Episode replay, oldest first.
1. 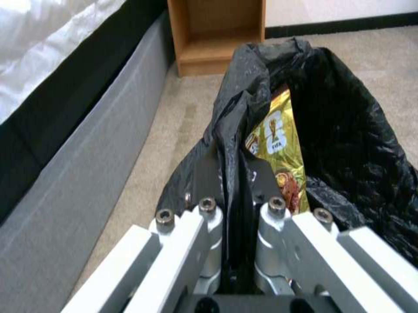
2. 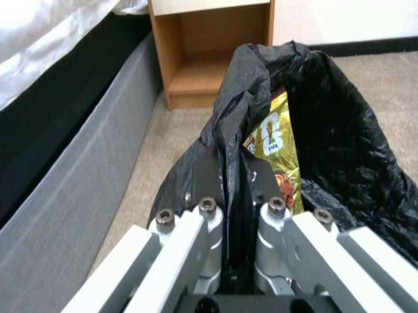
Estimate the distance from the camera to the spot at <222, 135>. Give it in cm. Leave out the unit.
12

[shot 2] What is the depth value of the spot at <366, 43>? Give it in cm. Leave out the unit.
92

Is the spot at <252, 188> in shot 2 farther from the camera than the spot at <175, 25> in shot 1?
no

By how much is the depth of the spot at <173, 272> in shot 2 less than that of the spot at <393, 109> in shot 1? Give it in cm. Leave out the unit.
60

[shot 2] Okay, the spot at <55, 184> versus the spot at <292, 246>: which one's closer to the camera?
spot at <292, 246>

